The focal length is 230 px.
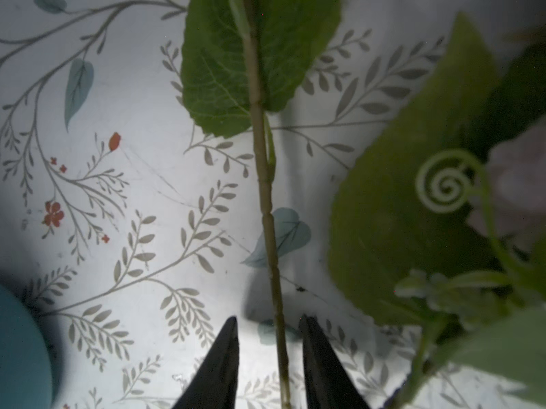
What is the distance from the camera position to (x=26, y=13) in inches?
4.39

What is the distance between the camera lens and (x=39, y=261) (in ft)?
0.400

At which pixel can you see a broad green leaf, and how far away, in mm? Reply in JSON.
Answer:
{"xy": [219, 75], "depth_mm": 89}

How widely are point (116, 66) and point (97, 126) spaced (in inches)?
1.12

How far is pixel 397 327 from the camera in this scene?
0.092 metres

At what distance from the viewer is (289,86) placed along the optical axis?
0.280ft

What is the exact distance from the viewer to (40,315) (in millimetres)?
124

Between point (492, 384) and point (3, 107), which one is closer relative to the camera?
point (492, 384)

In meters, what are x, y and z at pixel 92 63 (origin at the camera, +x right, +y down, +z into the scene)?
(-0.086, -0.063, 0.107)

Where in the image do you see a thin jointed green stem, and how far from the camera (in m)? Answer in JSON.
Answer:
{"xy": [268, 212], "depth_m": 0.094}

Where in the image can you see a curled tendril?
(447, 186)

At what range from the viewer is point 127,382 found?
0.118m

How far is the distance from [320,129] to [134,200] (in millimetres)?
90

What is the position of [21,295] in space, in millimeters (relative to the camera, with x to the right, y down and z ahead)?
(-137, 47, 126)

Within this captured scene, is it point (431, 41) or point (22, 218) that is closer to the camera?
point (431, 41)

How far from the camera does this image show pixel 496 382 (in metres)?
0.088

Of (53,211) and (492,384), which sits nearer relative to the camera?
(492,384)

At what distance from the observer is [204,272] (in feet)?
0.346

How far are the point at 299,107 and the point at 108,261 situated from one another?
114mm

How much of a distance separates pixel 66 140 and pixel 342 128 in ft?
0.435
